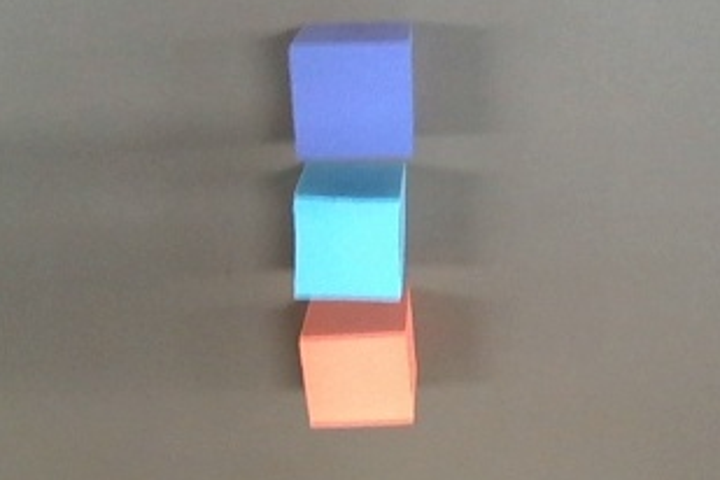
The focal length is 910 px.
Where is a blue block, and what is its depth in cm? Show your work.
Location: (350, 206)
Endpoints: (297, 231), (404, 231)
Size in the image = 404 - 297 = 107 px
Physical size ≈ 5.8 cm
Distance = focal length * physical size / size in the image = 910 * 5.8 / 107 = 49.3 cm
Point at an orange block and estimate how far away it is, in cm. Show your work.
Location: (355, 341)
Endpoints: (303, 368), (415, 358)
Size in the image = sqrt((415 - 303)^2 + (368 - 358)^2) = 112 px
Physical size ≈ 6.5 cm
Distance = focal length * physical size / size in the image = 910 * 6.5 / 112 = 52.8 cm
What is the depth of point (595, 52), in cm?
50.1
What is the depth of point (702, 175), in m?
0.53
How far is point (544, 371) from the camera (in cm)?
58.4
